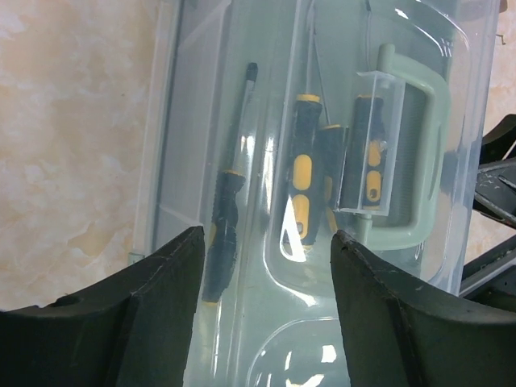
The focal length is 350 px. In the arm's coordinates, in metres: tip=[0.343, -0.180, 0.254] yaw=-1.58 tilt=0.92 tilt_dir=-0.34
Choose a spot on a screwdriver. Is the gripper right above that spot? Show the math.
Screwdriver: pixel (226, 207)
Where the gripper would land: (223, 223)
Offset right in the picture ≈ 0.003 m
Offset up in the picture ≈ 0.009 m
Picture right, in the arm's axes = (cos(yaw), sin(yaw)) = (cos(-1.58), sin(-1.58)) = (-0.009, -1.000)
Picture up, in the arm's axes = (-sin(yaw), cos(yaw)) = (1.000, -0.009)
Move = offset right × picture right + offset up × picture up = 0.003 × (-0.009, -1.000) + 0.009 × (1.000, -0.009) = (0.009, -0.003) m
New position = tip + move = (0.343, -0.180) + (0.009, -0.003) = (0.352, -0.183) m
Distance to move = √(0.009² + (-0.003)²) = 0.009 m
Lined up (within 0.02 m)? 0.009 < 0.02, so yes
